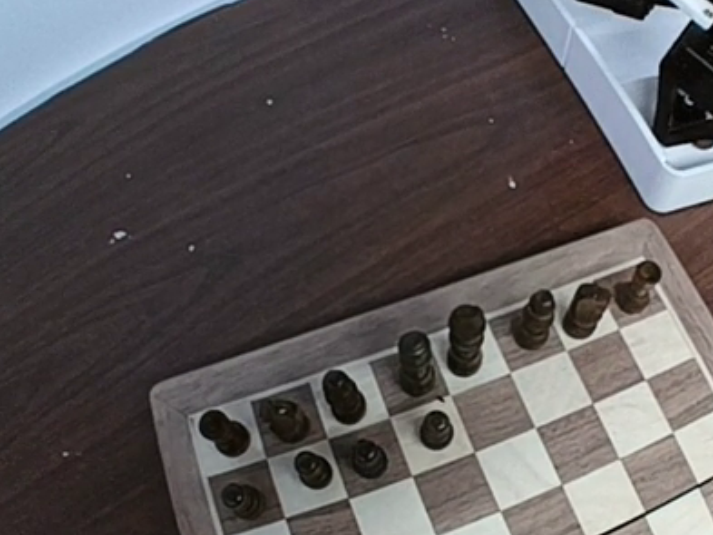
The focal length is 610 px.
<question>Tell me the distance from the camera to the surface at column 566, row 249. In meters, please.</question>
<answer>0.311</answer>
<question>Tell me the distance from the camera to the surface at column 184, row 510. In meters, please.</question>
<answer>0.267</answer>
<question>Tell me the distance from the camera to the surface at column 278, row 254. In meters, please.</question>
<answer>0.357</answer>
